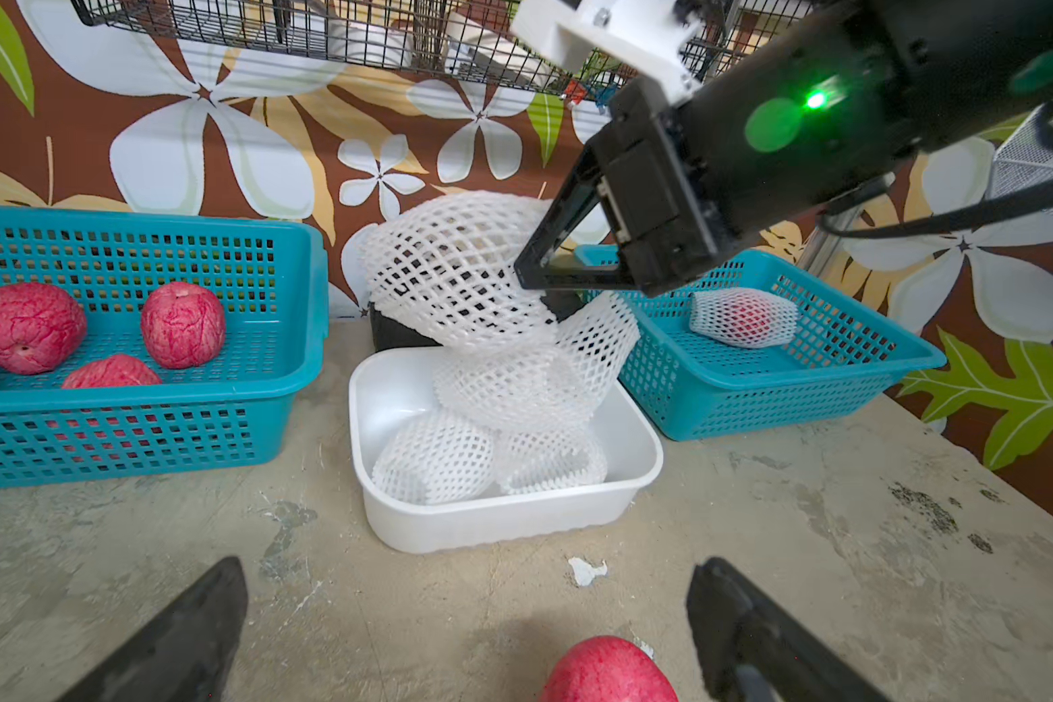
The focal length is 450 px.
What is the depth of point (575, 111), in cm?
53.2
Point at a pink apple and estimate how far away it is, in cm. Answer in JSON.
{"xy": [607, 694], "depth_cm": 22.0}
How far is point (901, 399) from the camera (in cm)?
66.1
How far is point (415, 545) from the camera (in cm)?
32.0
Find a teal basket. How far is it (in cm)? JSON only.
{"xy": [706, 388], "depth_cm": 40.8}
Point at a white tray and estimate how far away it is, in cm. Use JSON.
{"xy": [391, 385], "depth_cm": 41.3}
